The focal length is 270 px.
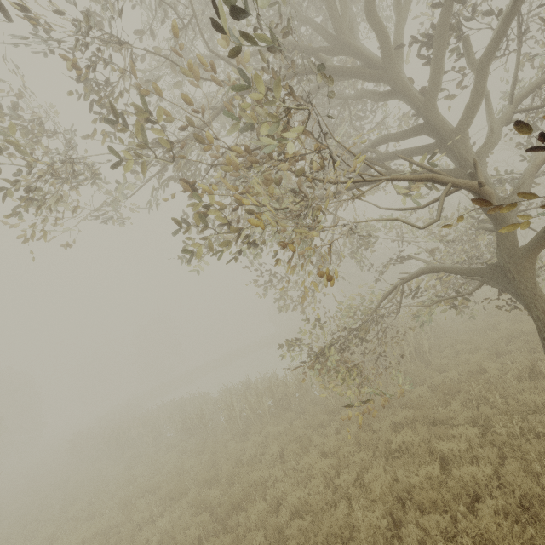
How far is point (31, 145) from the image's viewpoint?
5.21 meters

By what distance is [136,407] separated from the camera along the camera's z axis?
31172 mm

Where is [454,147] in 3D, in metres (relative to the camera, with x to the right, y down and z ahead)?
(3.73, -2.56, 5.59)

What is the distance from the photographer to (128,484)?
12.0m

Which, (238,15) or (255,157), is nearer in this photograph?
(238,15)

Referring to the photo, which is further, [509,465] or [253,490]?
[253,490]

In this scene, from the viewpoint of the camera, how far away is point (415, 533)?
4691 mm

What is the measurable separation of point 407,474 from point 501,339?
7662 mm

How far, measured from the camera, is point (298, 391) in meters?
12.2

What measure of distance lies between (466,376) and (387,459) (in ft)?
13.4

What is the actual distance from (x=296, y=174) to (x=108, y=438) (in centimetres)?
2258

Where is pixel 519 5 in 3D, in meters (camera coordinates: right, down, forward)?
(3.89, -4.20, 4.29)

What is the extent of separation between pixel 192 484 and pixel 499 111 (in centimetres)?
1561

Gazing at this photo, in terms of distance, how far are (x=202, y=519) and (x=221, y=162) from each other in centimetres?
869

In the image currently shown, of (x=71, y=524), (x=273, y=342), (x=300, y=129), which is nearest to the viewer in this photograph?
(x=300, y=129)

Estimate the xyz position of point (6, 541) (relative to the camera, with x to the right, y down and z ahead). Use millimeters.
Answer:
(-11459, 11569, 11734)

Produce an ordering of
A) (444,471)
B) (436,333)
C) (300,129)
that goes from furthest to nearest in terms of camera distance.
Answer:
1. (436,333)
2. (444,471)
3. (300,129)

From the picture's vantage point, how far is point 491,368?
319 inches

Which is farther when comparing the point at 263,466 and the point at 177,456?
the point at 177,456

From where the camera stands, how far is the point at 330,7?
604 centimetres

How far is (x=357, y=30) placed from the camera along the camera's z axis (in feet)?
20.4
